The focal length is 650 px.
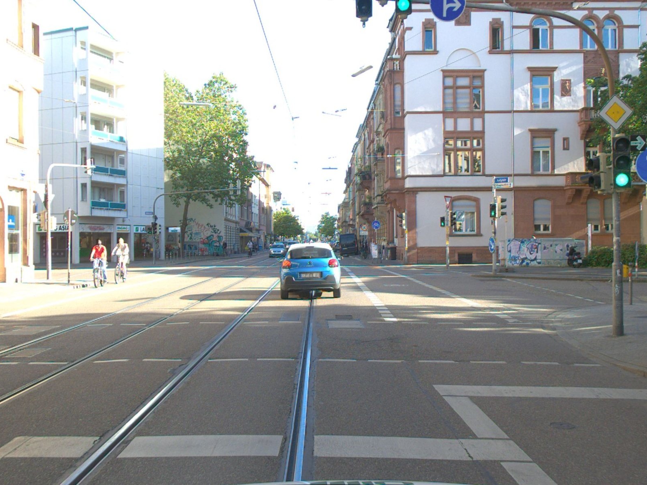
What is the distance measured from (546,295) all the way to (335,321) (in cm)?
877

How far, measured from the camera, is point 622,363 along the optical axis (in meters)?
8.78

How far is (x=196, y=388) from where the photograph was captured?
7.03 metres

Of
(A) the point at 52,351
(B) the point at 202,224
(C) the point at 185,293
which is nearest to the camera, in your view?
(A) the point at 52,351

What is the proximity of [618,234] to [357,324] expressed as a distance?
3659 centimetres

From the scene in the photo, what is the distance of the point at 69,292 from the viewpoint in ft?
72.2

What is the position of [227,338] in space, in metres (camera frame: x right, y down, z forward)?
(-1.58, 1.50, 10.75)

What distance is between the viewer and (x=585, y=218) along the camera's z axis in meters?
43.4

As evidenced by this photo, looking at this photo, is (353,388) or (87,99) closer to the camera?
(353,388)

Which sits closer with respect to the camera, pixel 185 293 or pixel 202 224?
pixel 185 293

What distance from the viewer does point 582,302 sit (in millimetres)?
17126

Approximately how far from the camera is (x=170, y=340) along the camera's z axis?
34.3 ft

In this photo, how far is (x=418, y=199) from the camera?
43.6 metres

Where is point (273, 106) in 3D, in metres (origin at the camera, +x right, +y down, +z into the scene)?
(-2.83, -7.35, 36.91)

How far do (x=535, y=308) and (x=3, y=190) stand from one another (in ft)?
62.3

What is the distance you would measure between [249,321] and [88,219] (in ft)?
149

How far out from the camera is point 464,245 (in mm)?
43567

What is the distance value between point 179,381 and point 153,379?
35 centimetres

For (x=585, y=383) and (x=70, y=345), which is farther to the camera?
(x=70, y=345)

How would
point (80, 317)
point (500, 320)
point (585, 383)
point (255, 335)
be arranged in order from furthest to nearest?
point (80, 317) → point (500, 320) → point (255, 335) → point (585, 383)

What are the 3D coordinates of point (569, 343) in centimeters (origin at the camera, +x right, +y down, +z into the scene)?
(396, 154, 1047)

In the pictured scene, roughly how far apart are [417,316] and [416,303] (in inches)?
103

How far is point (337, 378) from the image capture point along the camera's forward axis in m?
7.48
